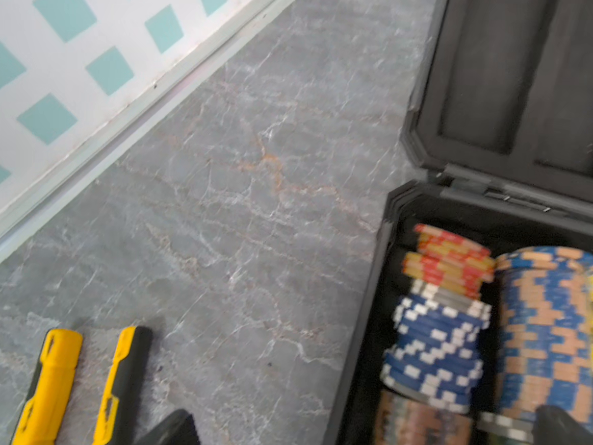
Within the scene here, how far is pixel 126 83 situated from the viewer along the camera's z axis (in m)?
0.345

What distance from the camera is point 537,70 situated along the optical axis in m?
0.155

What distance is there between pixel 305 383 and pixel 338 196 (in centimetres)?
11.1

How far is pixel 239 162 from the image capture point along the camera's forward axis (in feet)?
0.828

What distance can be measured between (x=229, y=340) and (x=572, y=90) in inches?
8.96

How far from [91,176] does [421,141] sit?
0.724 feet

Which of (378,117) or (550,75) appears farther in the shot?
(378,117)

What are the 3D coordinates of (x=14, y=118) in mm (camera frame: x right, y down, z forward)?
(-200, -70, 298)

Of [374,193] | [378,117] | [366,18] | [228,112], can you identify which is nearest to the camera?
[374,193]

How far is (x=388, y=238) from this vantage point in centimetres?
16.4

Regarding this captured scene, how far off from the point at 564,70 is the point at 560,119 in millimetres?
24

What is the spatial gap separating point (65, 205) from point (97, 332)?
87mm

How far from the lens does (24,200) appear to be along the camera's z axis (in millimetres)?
320

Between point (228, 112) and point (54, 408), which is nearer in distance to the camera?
point (54, 408)

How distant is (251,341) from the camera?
0.201 meters

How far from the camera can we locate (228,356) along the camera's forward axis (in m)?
0.199

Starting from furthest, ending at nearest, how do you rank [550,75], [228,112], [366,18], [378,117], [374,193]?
1. [366,18]
2. [228,112]
3. [378,117]
4. [374,193]
5. [550,75]

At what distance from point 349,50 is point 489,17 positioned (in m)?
0.129

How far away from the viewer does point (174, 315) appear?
0.214 meters

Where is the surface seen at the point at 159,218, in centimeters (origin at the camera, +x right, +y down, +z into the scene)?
(-8.5, -0.2, 24.3)

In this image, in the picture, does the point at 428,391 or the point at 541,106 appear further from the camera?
the point at 541,106

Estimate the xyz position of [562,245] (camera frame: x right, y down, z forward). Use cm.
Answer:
(14.3, 1.1, 16.0)

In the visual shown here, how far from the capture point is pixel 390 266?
17.4 cm
